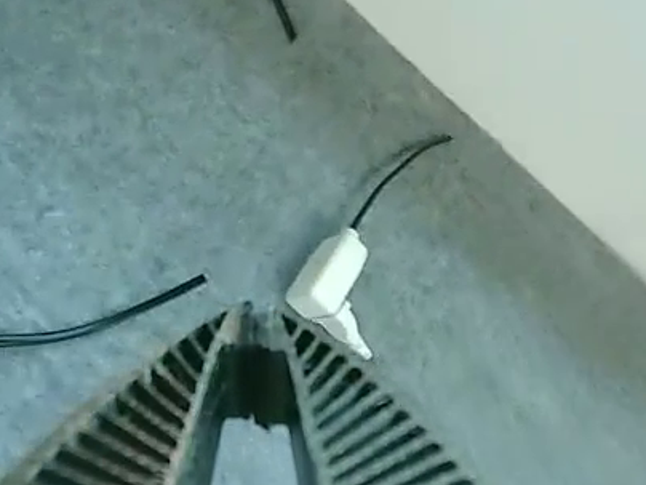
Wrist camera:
So how far away from us is the loose white plug seen at (331, 276) in this picture (cm)? Answer in a sentence.

The loose white plug seen at (331, 276) appears at a camera distance of 40.2 centimeters.

So how far away from us is pixel (242, 468) in this picture (cm)? Answer in a sentence.

Pixel (242, 468) appears at a camera distance of 37.9 centimeters.

So how far away from us is pixel (445, 44) in this picture (cm)? Answer in a sentence.

Pixel (445, 44) appears at a camera distance of 50.1 centimeters.

So how far away from us is pixel (146, 394) in this picture (cm)? Answer in a sentence.

Pixel (146, 394) appears at a camera distance of 10.2 centimeters.

So how far away from us is pixel (397, 464) in this picture (cm)? Answer in a sentence.

Pixel (397, 464) appears at a camera distance of 9.5 centimeters.

So how far away from us is pixel (603, 42) in this picture (cm)? Answer in a sentence.

Pixel (603, 42) appears at a camera distance of 44.8 centimeters.

how far is the loose white plug seen at (331, 276) from pixel (146, 394) in real life
Use cm. Answer in a sentence.

In the real scene, pixel (146, 394) and the loose white plug seen at (331, 276) are separated by 30.2 centimeters, point to point.

Q: distance between pixel (397, 464) and pixel (603, 42) (cm)? Answer in a sentence.

The segment joining pixel (397, 464) and pixel (603, 42) has a length of 41.9 centimeters.

